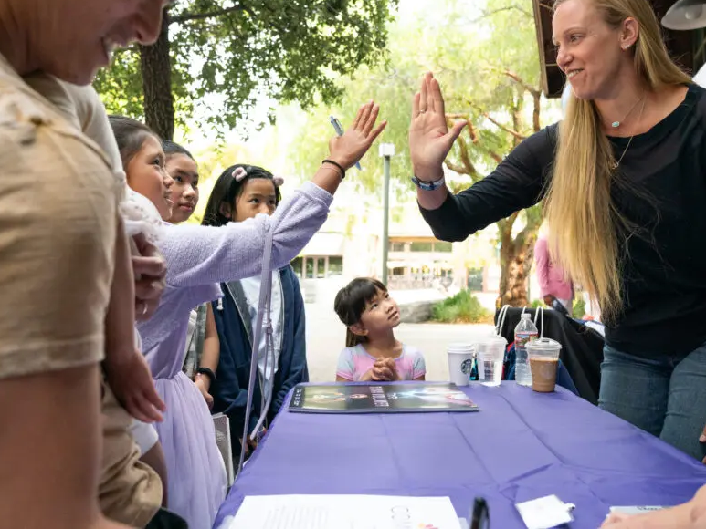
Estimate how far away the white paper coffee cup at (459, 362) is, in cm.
245.5
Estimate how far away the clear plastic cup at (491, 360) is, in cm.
256.1
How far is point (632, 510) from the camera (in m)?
1.156
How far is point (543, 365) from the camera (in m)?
2.344
